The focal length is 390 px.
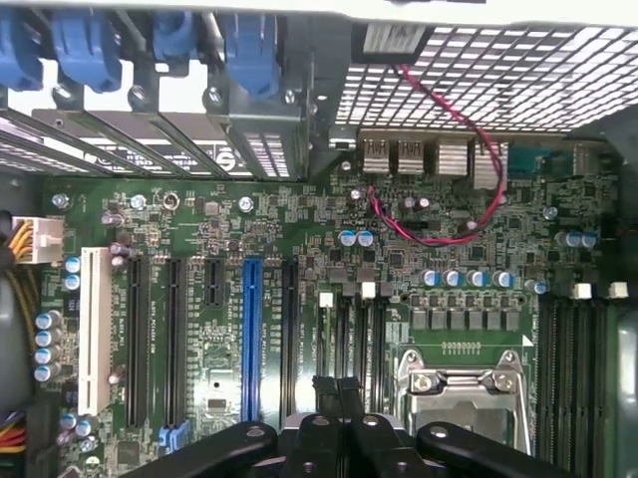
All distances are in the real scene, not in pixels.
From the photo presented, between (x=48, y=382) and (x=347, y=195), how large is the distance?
191 millimetres

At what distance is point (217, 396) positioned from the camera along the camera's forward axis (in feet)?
0.71

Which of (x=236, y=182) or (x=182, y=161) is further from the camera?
(x=236, y=182)

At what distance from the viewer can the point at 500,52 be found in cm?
10.9

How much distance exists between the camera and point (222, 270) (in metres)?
0.21

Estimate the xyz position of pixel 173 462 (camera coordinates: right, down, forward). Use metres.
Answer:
(-0.030, 0.045, 0.080)

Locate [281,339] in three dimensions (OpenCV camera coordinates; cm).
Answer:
(-2.0, 5.2, 21.6)

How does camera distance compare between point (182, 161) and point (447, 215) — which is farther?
point (447, 215)

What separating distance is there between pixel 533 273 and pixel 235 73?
19.7 centimetres

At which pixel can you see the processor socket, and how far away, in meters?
(465,393), 0.212 meters

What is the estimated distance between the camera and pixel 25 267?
200mm

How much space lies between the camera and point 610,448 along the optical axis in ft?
0.73

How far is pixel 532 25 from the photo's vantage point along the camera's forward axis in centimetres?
7.0

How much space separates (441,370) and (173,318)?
0.487 ft

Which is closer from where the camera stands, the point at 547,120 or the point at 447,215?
the point at 547,120

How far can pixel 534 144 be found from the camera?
0.20 m

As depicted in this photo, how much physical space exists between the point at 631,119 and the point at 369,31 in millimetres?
140

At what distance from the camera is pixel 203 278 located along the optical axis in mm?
216

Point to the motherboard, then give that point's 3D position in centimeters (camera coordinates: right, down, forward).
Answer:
[298, 230], at (-1.1, -0.7, 21.7)
